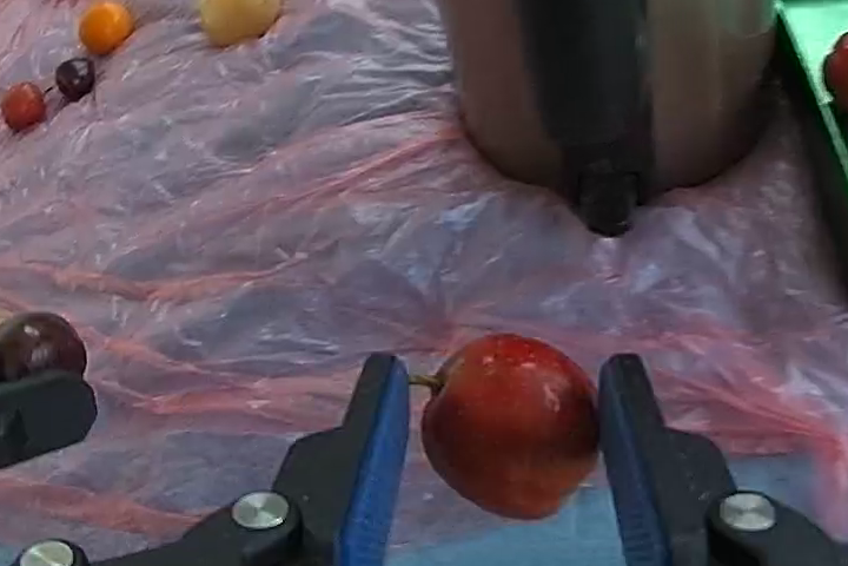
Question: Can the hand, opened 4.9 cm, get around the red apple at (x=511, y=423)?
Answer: yes

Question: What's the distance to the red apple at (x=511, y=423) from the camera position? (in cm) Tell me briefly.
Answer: 11.7 cm, roughly.

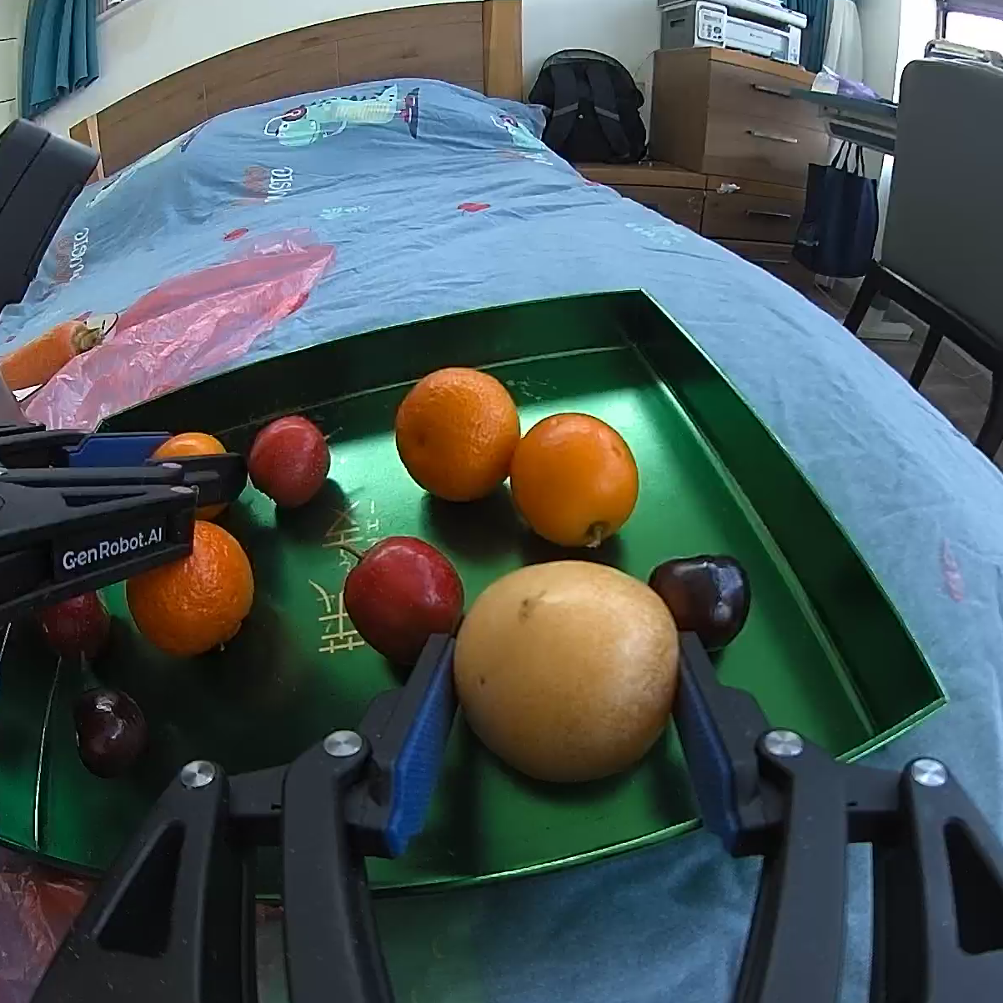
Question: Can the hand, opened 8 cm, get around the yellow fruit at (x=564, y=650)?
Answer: yes

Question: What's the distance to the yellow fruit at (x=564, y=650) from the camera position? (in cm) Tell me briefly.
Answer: 9.3 cm, roughly.

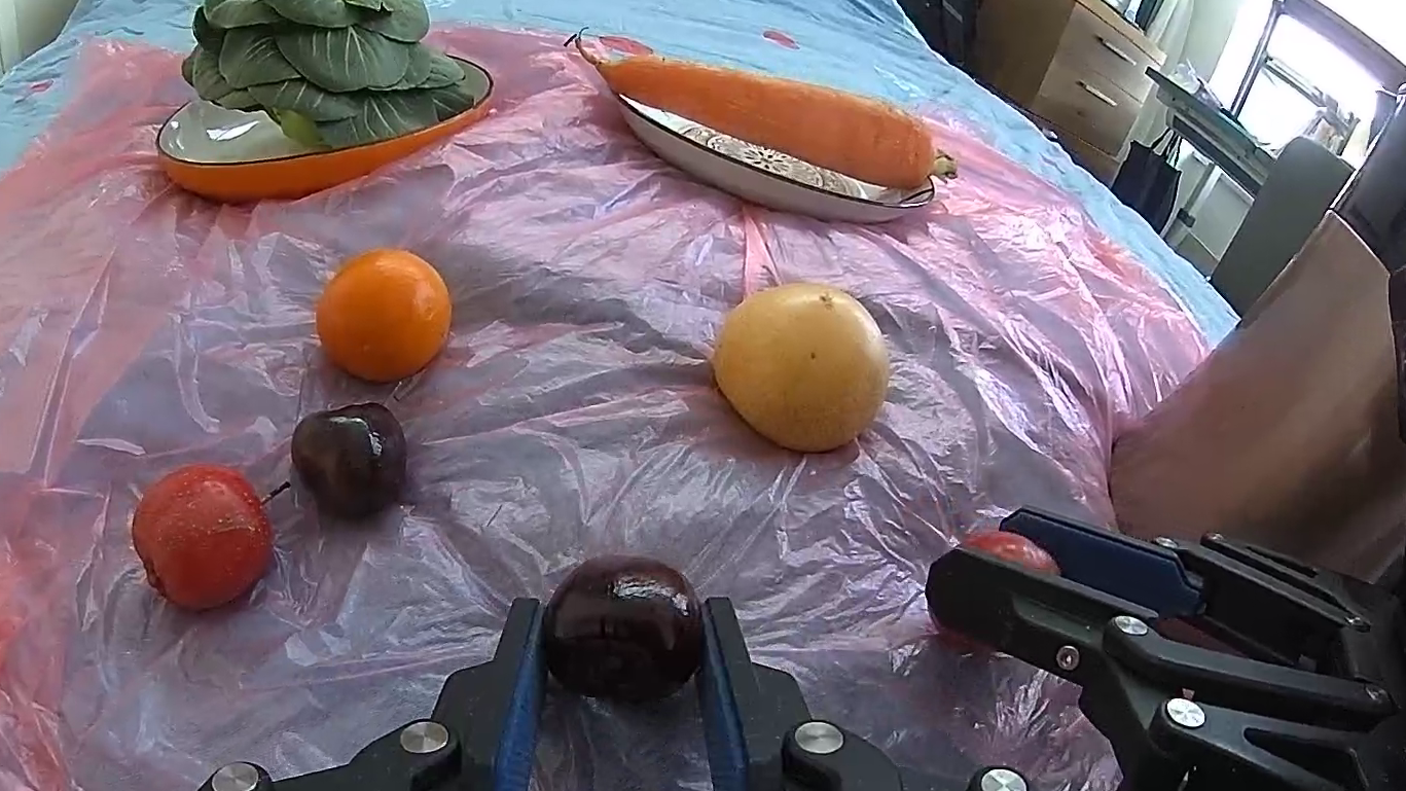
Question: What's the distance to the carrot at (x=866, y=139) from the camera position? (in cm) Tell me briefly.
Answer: 28.3 cm, roughly.

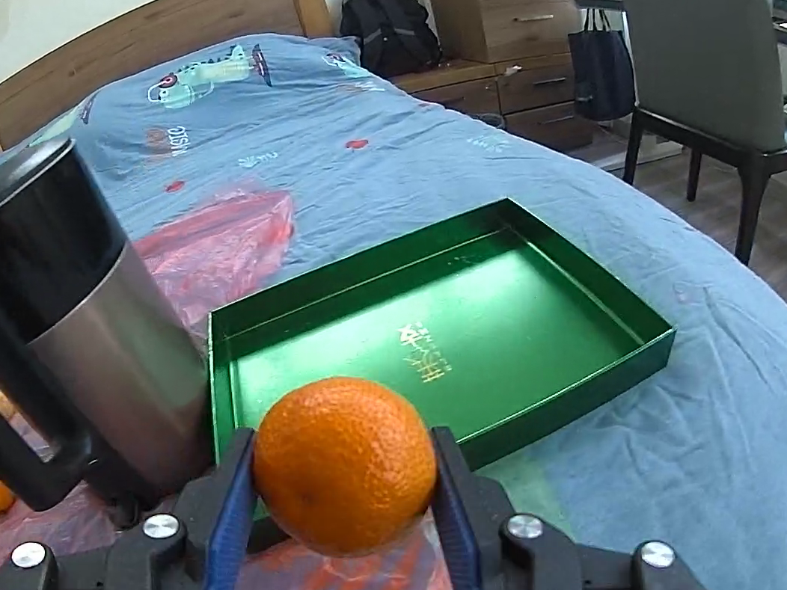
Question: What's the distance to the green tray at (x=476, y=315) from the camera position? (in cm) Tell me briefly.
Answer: 34.6 cm, roughly.

